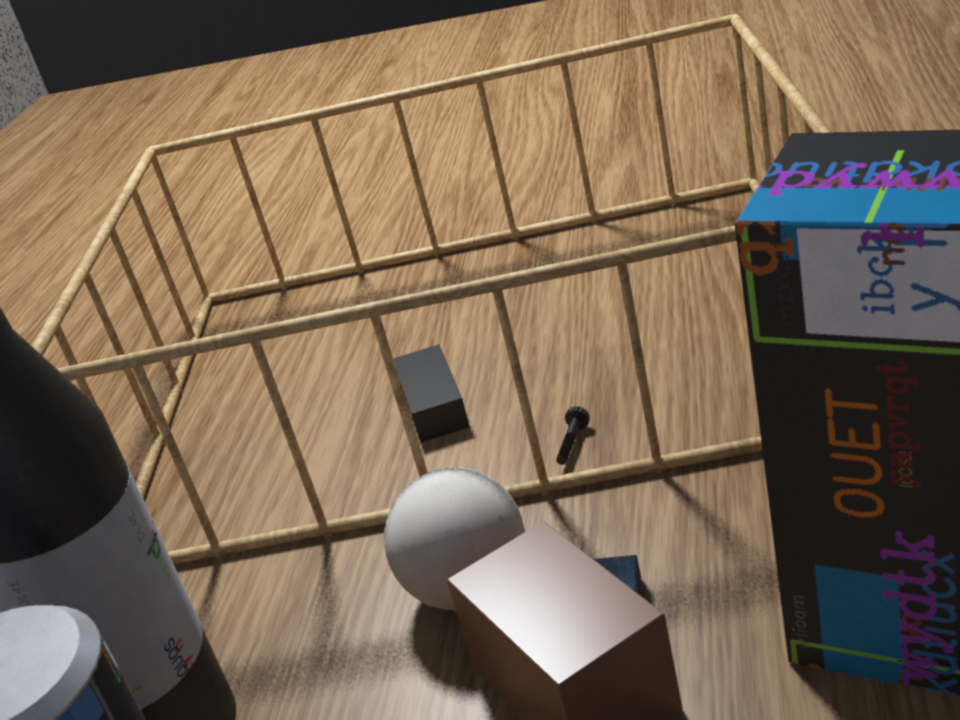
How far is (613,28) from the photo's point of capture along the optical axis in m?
1.101

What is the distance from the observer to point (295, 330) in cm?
49.1

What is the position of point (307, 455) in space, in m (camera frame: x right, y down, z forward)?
(-0.088, 0.049, 0.610)

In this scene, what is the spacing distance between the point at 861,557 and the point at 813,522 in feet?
0.062

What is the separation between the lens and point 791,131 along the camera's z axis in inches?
32.20

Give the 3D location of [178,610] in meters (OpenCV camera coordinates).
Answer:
(-0.108, 0.090, 0.430)

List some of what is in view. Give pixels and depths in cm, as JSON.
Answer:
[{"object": "block", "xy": [564, 634], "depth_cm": 39.9}]

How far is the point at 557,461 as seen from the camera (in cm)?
54.9

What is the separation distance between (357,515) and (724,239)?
0.206 m

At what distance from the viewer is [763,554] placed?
477mm

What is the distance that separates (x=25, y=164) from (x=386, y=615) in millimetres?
816

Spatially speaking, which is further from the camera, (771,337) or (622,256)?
(622,256)

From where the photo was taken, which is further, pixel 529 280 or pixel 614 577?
pixel 529 280

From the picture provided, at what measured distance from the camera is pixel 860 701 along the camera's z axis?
407 mm

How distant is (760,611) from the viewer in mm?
451

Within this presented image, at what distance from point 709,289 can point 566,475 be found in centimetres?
17.8

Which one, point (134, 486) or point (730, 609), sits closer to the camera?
point (134, 486)

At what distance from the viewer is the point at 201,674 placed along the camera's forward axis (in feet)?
1.447
